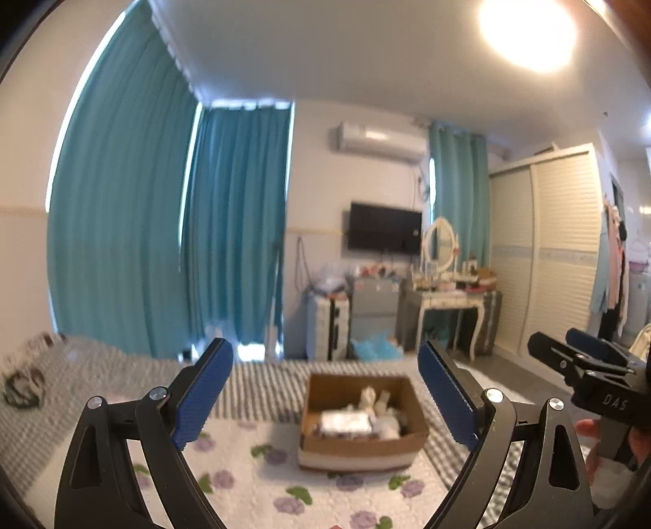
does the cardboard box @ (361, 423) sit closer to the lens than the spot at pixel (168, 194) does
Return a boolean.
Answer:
true
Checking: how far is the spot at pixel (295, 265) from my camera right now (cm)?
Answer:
221.0 cm
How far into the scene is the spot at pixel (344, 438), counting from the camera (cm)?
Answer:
32.3 cm
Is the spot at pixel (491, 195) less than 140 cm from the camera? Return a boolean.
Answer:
false
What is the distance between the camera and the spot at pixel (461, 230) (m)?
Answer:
2.297 m
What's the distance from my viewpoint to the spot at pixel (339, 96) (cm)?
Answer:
193.2 cm
